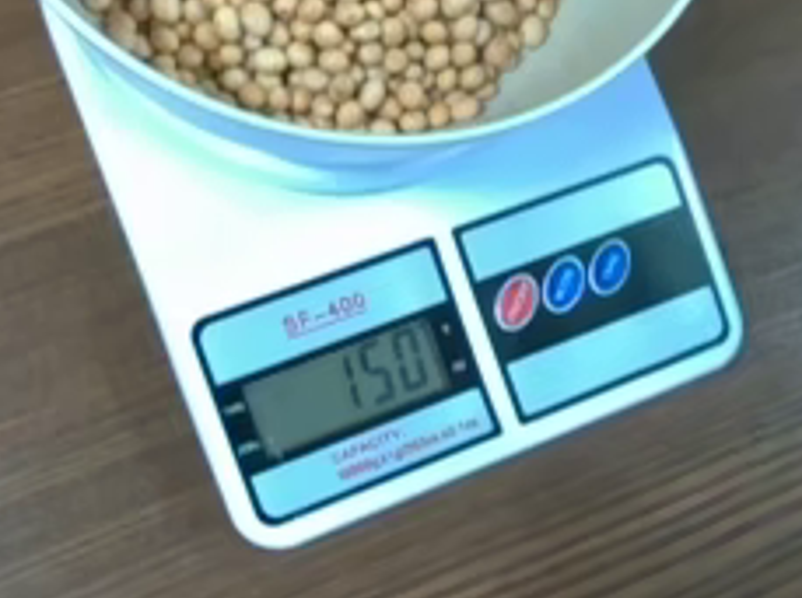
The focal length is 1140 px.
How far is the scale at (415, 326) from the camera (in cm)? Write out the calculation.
Actual span ~ 15.1 cm
Opposite edges: (147, 290), (664, 102)
Apparent span = sqrt((664 - 147)**2 + (290 - 102)**2) = 550 px
Depth = focal length * actual span / apparent span = 1140 * 15.1 / 550 = 31.3 cm
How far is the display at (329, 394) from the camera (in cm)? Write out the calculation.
Actual span ~ 5.1 cm
Opposite edges: (257, 423), (440, 351)
Apparent span = sqrt((440 - 257)**2 + (423 - 351)**2) = 197 px
Depth = focal length * actual span / apparent span = 1140 * 5.1 / 197 = 29.5 cm
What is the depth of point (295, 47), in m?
0.265
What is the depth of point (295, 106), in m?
0.266
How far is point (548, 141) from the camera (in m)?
0.310
